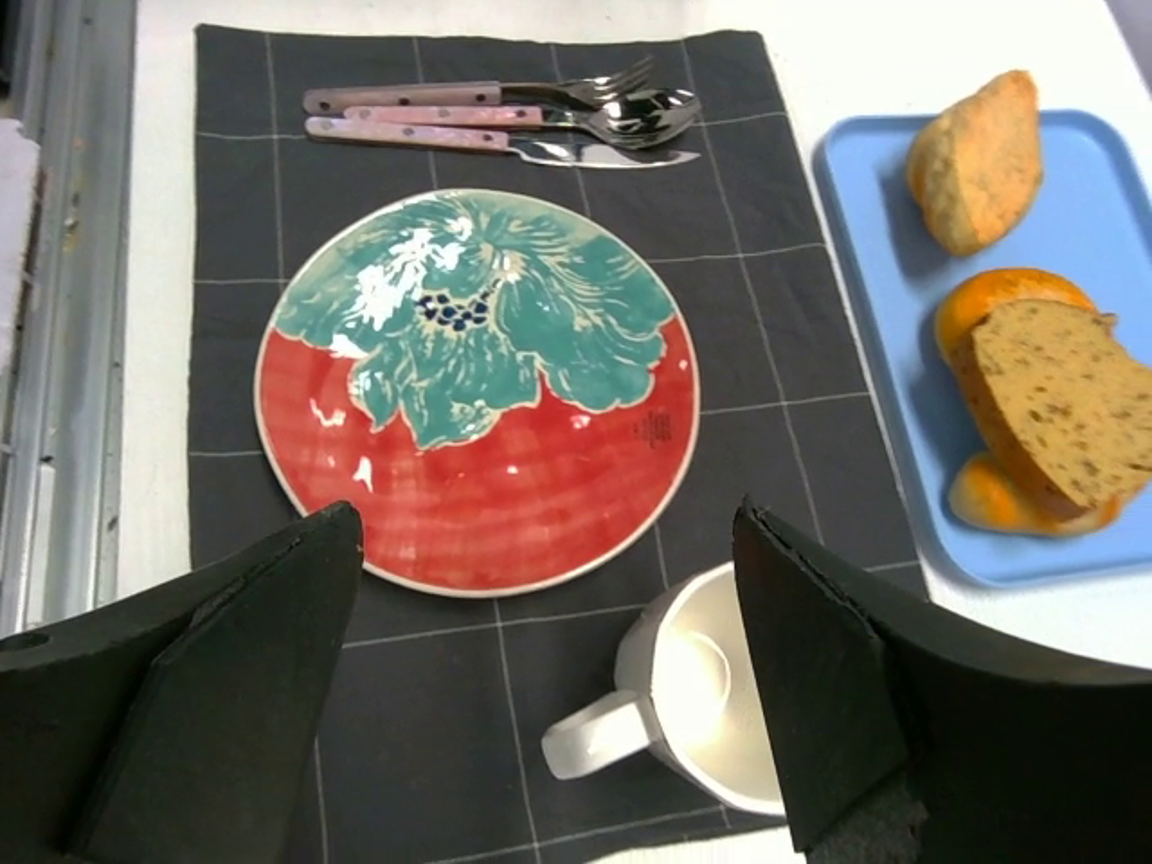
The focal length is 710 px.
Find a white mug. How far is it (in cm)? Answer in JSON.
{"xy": [713, 702], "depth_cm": 32.6}
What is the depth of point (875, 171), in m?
0.456
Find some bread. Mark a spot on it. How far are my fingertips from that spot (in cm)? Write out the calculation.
Where the fingertips would meet: at (546, 521), depth ≈ 14.9 cm
Bread: at (978, 161), depth ≈ 40.0 cm
Forward = object depth − fingertip depth = 40.0 − 14.9 = 25.1 cm
Right of the fingertips ≈ 23.7 cm
Down from the fingertips ≈ -17.8 cm
Straight-line distance = √(forward² + right² + down²) = √(25.1² + 23.7² + (-17.8)²) = 38.8 cm
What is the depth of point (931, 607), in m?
0.096
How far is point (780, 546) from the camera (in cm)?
12.4
